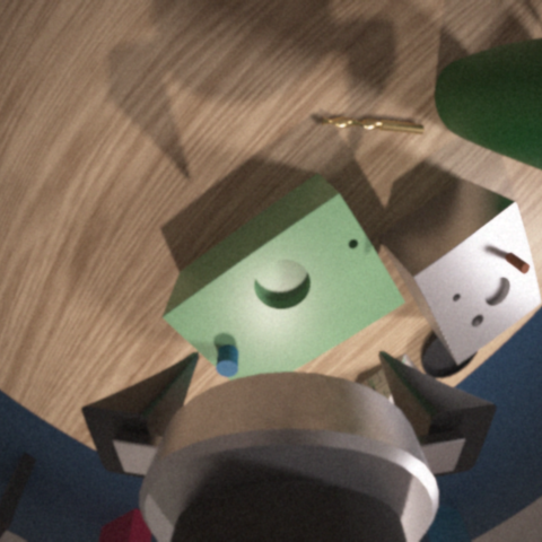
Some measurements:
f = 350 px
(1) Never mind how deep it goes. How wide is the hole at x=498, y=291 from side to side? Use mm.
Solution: About 25mm
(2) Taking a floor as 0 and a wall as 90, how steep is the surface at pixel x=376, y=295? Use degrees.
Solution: About 0 deg
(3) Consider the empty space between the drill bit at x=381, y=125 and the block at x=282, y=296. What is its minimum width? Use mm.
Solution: About 35mm
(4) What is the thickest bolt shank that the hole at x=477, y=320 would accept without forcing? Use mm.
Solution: About 11mm
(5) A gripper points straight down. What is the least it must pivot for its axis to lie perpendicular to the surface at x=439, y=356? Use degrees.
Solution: About 0 deg
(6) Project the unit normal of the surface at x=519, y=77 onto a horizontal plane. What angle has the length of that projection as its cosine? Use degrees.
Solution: About 1 deg
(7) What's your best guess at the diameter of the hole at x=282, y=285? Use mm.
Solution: About 35mm
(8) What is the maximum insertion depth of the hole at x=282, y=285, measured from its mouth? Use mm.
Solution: About 11mm
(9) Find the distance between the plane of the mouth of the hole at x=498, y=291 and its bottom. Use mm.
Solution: About 6mm
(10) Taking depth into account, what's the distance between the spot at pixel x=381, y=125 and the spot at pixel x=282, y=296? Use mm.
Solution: About 140mm
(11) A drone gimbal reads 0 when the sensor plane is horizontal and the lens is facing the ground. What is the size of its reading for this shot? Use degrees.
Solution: About 26 deg
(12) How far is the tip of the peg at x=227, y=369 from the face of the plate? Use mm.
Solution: About 17mm
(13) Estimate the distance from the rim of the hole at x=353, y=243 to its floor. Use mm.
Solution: About 6mm
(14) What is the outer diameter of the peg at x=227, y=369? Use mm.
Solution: About 14mm
